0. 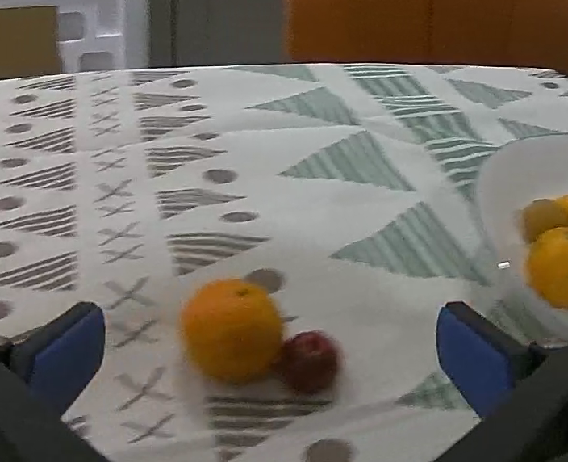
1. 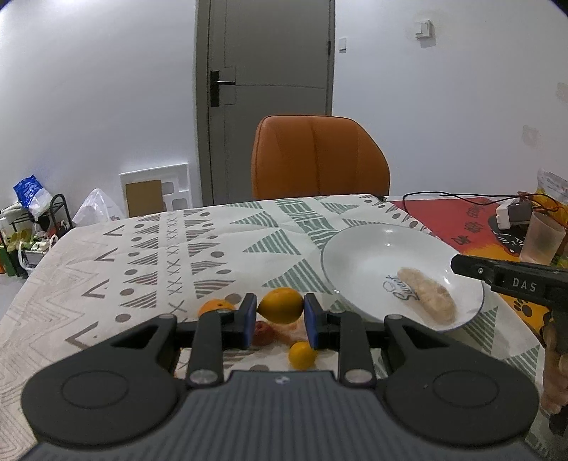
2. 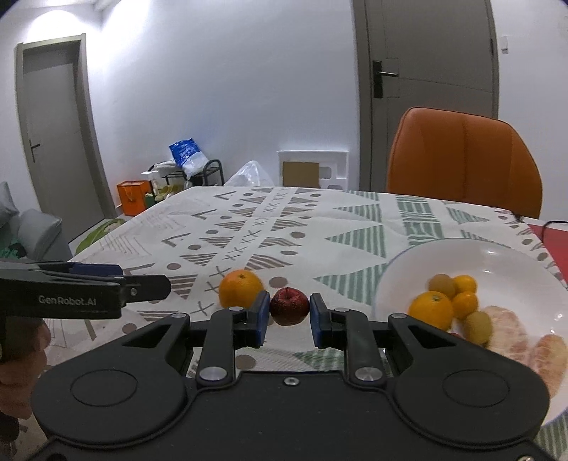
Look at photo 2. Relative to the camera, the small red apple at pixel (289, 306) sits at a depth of 0.120 metres.
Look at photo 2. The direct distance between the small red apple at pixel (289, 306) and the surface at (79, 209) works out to 2.870 metres.
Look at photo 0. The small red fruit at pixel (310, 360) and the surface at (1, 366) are 0.155 metres apart.
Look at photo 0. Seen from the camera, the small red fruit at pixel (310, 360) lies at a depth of 0.229 metres.
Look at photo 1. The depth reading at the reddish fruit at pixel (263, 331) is 0.229 metres.
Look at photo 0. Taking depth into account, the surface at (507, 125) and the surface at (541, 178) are 0.115 metres apart.
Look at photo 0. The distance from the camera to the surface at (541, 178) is 0.330 metres.
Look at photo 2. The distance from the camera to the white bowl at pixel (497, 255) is 0.211 metres.
